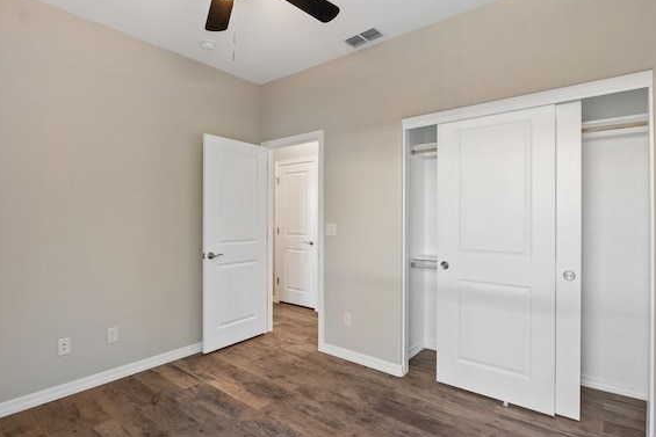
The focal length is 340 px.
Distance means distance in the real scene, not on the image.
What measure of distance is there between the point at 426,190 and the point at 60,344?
3.28m

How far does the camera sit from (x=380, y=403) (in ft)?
7.78

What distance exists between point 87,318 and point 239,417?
1.45 metres

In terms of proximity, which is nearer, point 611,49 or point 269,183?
point 611,49

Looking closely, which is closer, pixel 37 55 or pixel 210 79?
pixel 37 55

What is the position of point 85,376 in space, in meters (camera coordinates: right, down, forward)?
(-1.87, 1.22, 2.58)

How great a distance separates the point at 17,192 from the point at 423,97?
9.88 feet

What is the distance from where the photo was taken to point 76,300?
2551mm

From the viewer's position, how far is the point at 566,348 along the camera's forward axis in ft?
7.09

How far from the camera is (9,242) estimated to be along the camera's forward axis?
225 cm

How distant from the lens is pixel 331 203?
3.28m

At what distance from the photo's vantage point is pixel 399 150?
286 centimetres

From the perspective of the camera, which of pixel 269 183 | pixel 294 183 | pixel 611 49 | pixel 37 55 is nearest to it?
pixel 611 49

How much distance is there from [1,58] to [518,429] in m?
4.08

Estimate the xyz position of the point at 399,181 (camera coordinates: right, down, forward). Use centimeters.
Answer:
(61, -31, 284)

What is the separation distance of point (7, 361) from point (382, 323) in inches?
107

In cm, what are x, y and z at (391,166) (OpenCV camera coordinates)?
(55, -44, 289)

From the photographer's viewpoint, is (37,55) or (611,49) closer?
(611,49)

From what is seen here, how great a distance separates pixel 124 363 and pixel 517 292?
312cm

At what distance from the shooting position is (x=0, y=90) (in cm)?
223

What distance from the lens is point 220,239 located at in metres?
3.32

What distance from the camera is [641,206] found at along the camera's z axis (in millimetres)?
2399

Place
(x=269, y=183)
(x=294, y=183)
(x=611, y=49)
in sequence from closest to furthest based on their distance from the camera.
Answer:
1. (x=611, y=49)
2. (x=269, y=183)
3. (x=294, y=183)
